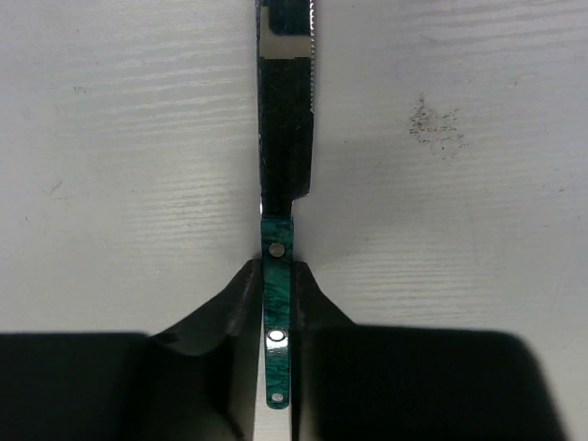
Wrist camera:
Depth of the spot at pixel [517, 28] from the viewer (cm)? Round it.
10 cm
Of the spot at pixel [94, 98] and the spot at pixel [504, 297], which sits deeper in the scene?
the spot at pixel [504, 297]
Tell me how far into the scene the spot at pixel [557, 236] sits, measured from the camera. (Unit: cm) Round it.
14 cm
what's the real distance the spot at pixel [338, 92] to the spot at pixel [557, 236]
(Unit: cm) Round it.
10 cm
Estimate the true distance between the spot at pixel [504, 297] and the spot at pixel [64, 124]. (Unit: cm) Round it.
18 cm
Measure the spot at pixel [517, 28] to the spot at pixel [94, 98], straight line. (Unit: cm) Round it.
13 cm
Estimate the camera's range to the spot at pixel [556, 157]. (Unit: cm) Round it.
12 cm
